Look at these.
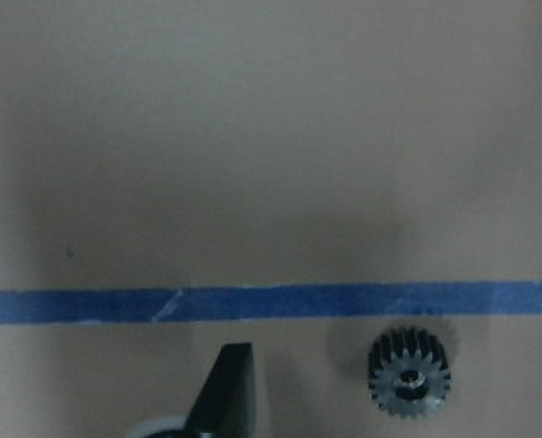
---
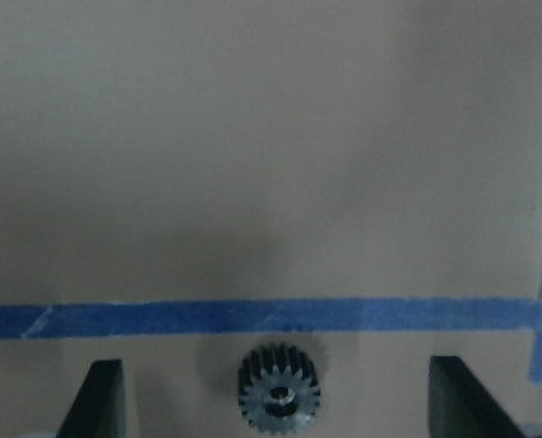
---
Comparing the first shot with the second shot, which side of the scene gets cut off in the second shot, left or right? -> left
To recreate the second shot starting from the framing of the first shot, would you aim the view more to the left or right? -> right
